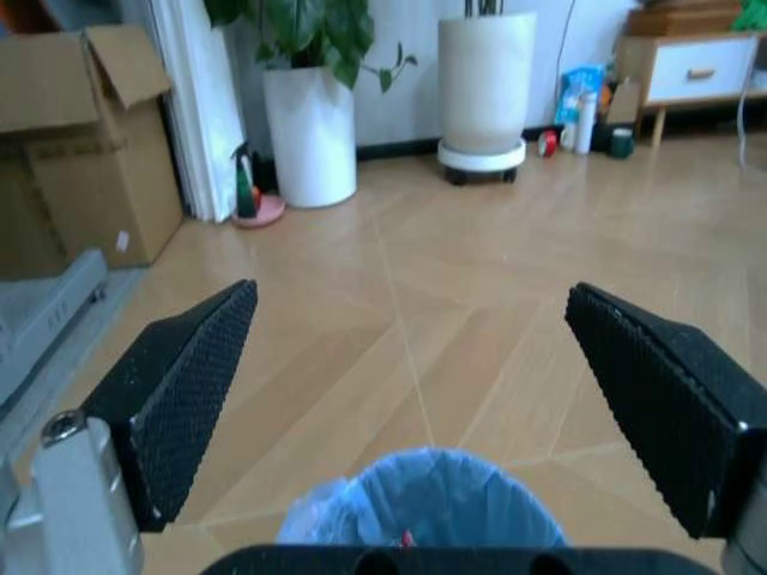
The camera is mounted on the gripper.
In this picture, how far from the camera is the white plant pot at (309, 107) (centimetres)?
~150.4 centimetres

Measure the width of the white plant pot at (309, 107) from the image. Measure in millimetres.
~344 millimetres

